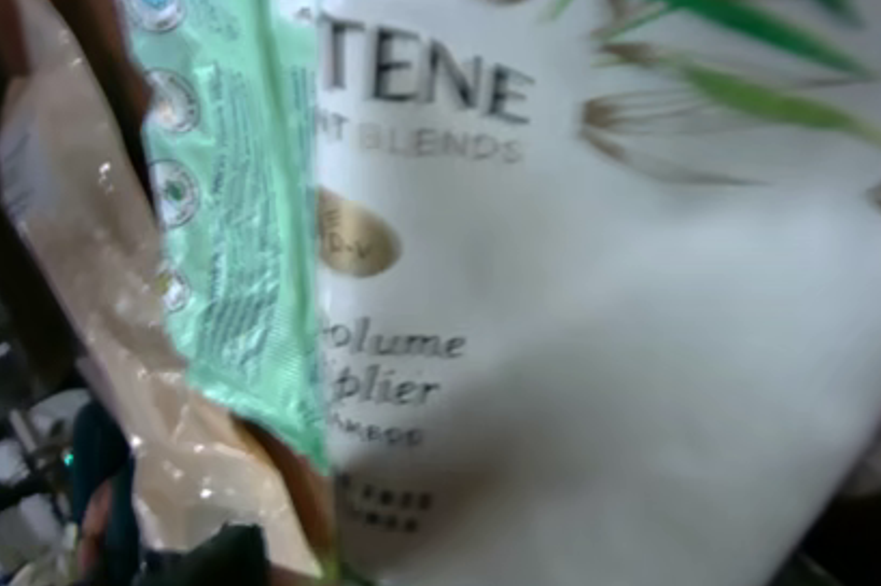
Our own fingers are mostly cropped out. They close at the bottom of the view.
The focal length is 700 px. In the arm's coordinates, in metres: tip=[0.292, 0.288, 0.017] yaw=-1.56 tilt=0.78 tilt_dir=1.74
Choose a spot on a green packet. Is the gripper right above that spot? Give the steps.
Green packet: pixel (222, 50)
Where the gripper would land: (513, 565)
Offset right in the image ~ -0.069 m
Offset up in the image ~ 0.058 m
Image right, in the arm's axes = (cos(yaw), sin(yaw)) = (cos(-1.56), sin(-1.56)) = (0.011, -1.000)
Image up, in the arm's axes = (-sin(yaw), cos(yaw)) = (1.000, 0.011)
Move = offset right * image right + offset up * image up = -0.069 * (0.011, -1.000) + 0.058 * (1.000, 0.011) = (0.057, 0.070) m
Goal = tip + move = (0.292, 0.288) + (0.057, 0.070) = (0.349, 0.358) m
Distance to move = sqrt(0.057**2 + 0.070**2) = 0.090 m
Lined up (within 0.02 m)? 0.090 >= 0.02, so no
